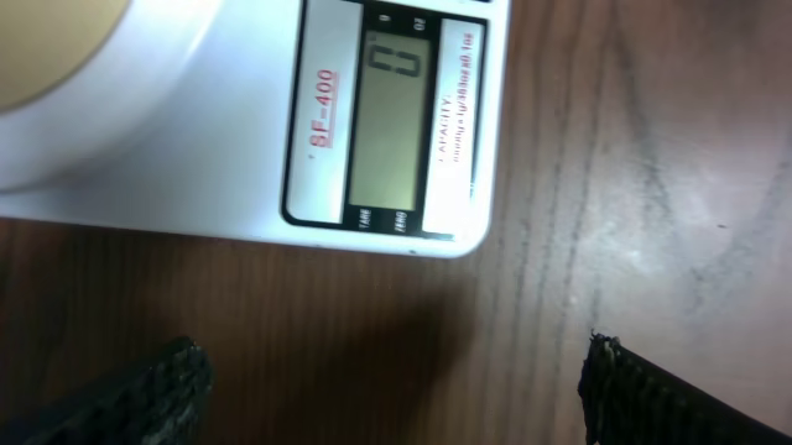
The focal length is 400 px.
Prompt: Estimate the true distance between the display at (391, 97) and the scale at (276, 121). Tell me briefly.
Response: Roughly 0.034 m.

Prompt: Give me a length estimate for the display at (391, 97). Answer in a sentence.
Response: It's about 0.051 m long.

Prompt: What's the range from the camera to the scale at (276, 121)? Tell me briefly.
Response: 0.115 m, roughly.

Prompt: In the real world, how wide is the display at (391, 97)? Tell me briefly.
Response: Close to 0.020 m.

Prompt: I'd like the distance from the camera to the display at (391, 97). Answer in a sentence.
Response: The depth is 0.120 m.

